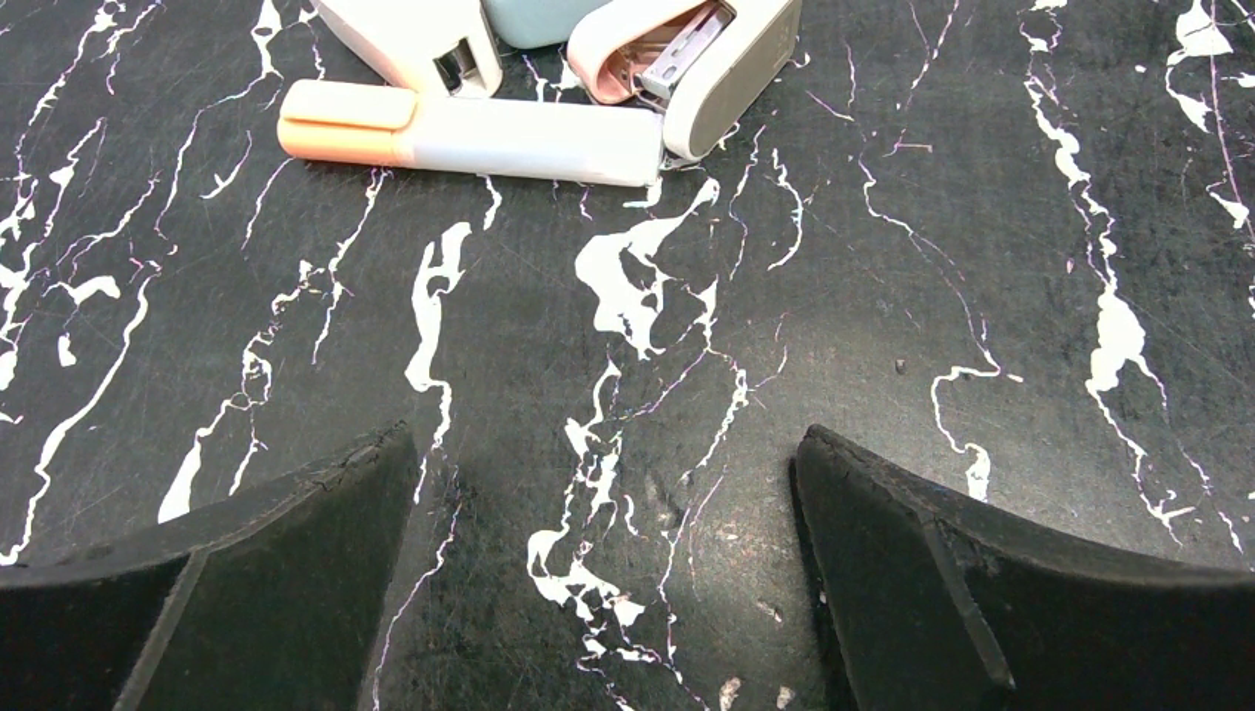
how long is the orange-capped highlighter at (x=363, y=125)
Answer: 4.5 inches
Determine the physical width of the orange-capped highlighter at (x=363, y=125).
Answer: 0.8 inches
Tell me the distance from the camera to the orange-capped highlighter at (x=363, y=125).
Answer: 7.3 inches
